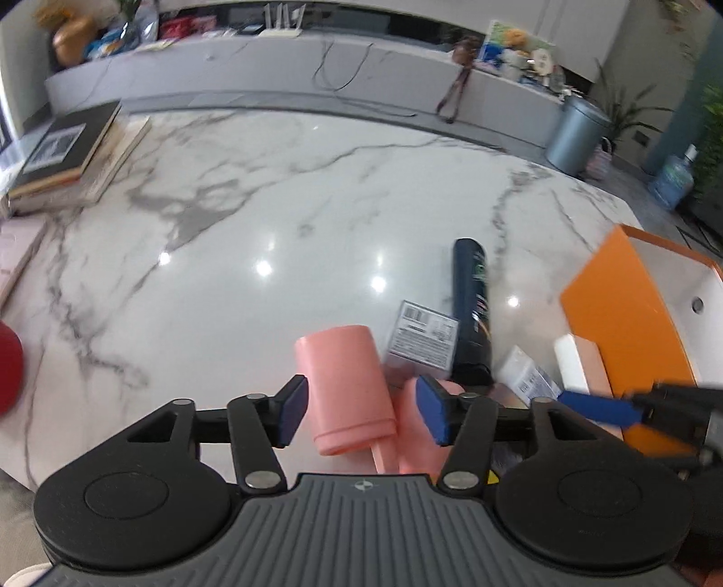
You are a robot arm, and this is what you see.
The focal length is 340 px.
Q: Tell me the distance from the camera to the barcode label at pixel (422, 334). Measure in centimeters. Number only.
A: 22.9
Q: Given the dark blue bottle at pixel (472, 311) and the pink cup at pixel (343, 384), return the one farther from the camera.
A: dark blue bottle
Q: Estimate how far from the lens point (518, 394) is. Measure in centimeters. Number only.
A: 23.8
Q: the depth at the orange box at pixel (619, 316) (centimeters)? Number only.
A: 24.6
Q: Where along the depth axis is the white marble table at pixel (280, 216), counting from the camera (centimeters)? Number only.
A: 34.1
Q: Is the distance from the camera to point (605, 504) greater than the distance to point (246, 258)? Reply YES or NO.
A: NO
